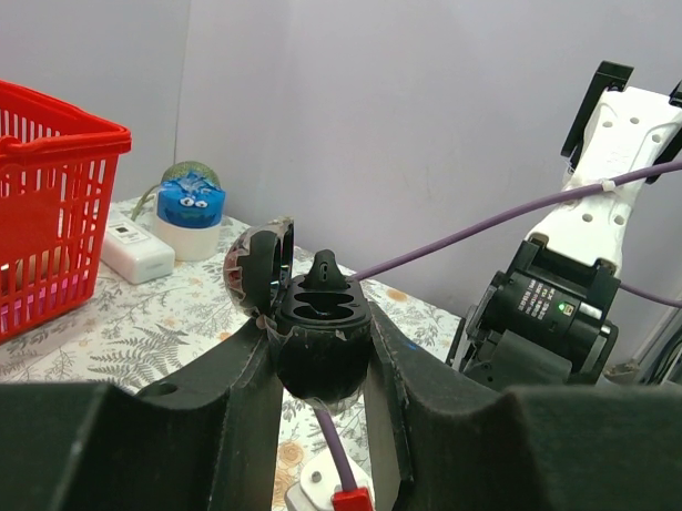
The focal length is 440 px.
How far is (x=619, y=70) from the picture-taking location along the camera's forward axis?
373mm

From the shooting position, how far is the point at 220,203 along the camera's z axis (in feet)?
2.45

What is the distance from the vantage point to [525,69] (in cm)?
68.7

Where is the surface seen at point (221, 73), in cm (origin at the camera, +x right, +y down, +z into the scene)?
(-25.1, -38.1, 90.0)

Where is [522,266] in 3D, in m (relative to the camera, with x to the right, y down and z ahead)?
(0.125, 0.008, 0.303)

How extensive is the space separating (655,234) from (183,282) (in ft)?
2.46

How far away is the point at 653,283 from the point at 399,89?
0.53m

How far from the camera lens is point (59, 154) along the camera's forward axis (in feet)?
1.36

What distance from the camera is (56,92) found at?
0.71 m

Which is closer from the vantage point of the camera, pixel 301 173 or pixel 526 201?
pixel 526 201

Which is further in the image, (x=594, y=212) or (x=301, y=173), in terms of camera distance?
(x=301, y=173)

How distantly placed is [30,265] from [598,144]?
56.3 cm

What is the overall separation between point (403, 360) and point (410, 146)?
74.7 cm

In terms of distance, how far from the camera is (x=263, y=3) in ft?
2.68

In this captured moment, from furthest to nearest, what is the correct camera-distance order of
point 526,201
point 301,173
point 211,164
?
1. point 211,164
2. point 301,173
3. point 526,201

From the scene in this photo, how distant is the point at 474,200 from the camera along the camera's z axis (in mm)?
784

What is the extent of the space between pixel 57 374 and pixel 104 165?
238 mm

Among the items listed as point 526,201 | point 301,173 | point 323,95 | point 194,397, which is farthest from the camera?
point 301,173

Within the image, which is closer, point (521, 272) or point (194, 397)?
point (194, 397)

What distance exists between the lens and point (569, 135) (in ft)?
1.44

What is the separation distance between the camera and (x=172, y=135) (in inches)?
38.67

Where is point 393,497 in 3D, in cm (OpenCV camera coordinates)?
(0.9, 4.2, 7.5)

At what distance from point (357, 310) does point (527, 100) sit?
0.70 m
